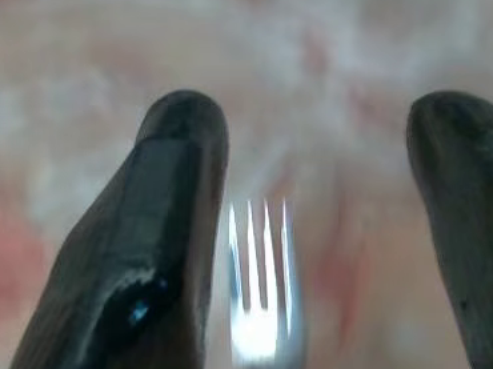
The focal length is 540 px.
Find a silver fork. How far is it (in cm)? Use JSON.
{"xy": [260, 319], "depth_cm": 17.0}
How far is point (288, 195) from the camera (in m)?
0.21
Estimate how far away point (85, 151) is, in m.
0.24
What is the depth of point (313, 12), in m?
0.34
